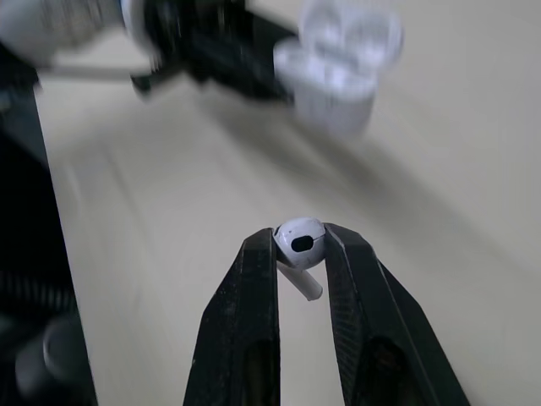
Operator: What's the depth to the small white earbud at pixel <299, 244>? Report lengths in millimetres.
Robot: It's about 93 millimetres away.
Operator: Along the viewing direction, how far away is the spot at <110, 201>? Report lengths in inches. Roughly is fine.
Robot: About 13 inches from the camera.
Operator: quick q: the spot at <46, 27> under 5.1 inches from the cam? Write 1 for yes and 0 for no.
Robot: 0
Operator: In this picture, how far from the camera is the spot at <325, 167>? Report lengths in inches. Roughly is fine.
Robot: About 11 inches.
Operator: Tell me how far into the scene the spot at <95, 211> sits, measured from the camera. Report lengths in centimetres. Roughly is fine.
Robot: It's 33 centimetres away.
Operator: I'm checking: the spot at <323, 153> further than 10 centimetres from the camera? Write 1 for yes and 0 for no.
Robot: 1
